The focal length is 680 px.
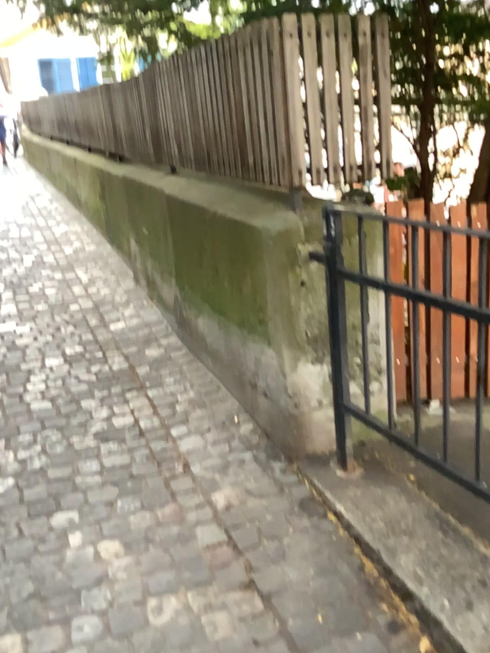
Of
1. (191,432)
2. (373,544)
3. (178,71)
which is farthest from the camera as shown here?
(178,71)

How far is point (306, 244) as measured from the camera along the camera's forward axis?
2.44m

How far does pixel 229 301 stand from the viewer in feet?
9.50

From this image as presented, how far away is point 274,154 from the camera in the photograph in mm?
2476

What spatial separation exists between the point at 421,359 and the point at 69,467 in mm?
1402

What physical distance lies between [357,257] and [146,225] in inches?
86.5

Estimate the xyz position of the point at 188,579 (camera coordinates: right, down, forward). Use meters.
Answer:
(-0.17, 0.76, 2.05)

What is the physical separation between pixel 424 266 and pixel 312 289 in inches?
16.1

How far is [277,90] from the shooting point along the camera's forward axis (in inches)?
93.2

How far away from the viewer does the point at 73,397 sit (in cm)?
325

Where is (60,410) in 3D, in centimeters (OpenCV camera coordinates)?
(-85, 38, 312)

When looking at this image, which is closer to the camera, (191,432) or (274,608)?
(274,608)

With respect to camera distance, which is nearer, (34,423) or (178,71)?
(34,423)

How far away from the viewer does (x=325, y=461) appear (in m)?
2.59

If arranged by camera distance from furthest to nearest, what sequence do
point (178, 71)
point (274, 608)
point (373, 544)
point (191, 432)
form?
point (178, 71) → point (191, 432) → point (373, 544) → point (274, 608)

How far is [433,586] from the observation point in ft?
6.17

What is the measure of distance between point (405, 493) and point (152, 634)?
37.7 inches

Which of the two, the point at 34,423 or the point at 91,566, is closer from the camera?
the point at 91,566

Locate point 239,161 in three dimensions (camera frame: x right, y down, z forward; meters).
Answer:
(-0.03, -0.71, 2.87)

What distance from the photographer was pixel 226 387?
3199 millimetres

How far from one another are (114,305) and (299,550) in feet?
9.24

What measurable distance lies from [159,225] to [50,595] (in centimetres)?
234

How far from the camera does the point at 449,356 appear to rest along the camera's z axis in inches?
102
